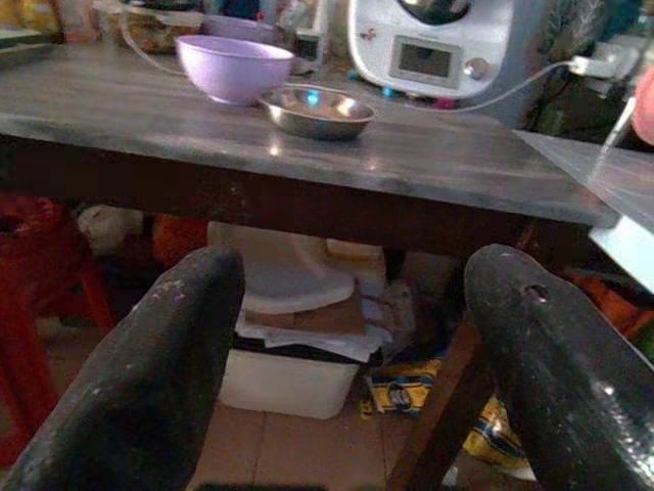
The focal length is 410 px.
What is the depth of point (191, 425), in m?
0.068
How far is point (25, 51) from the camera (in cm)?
60.0
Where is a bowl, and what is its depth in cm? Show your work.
Location: (232, 71)
Edges: (181, 64), (284, 79)
Size in pixels = √((284 - 181)² + (79 - 64)²) = 104 px
True size ≈ 12.4 cm
Depth = focal length · true size / size in pixels = 410 · 12.4 / 104 = 48.9 cm
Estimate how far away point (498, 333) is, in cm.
7.9
